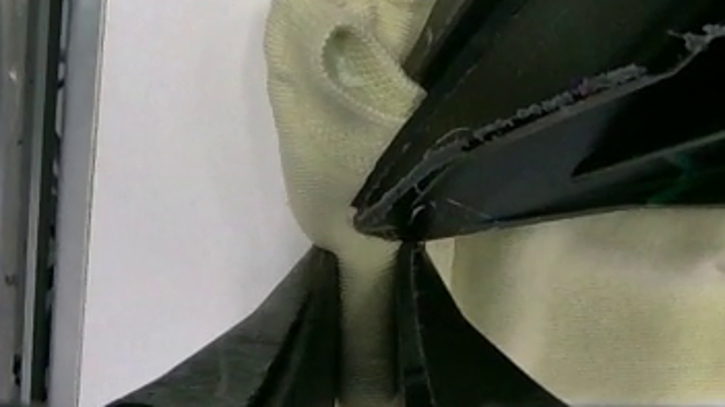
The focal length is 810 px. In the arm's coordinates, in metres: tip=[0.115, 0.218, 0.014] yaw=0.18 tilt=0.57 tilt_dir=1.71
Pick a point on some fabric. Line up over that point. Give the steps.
Fabric: at (635, 306)
Going straight down, the gripper lands at: (367, 264)
Error right in the picture ≈ 0.051 m
Error up in the picture ≈ -0.011 m
Picture right, in the arm's axes = (cos(yaw), sin(yaw)) = (cos(0.18), sin(0.18)) = (0.984, 0.179)
Picture up, in the arm's axes = (-sin(yaw), cos(yaw)) = (-0.179, 0.984)
Move = error right · picture right + error up · picture up = 0.051 · (0.984, 0.179) + (-0.011) · (-0.179, 0.984) = (0.052, -0.002) m
New position = tip + move = (0.115, 0.218) + (0.052, -0.002) = (0.167, 0.216) m
Distance to move = √(0.052² + (-0.002)²) = 0.052 m
Already lined up (within 0.02 m)? 0.052 ≥ 0.02, so no
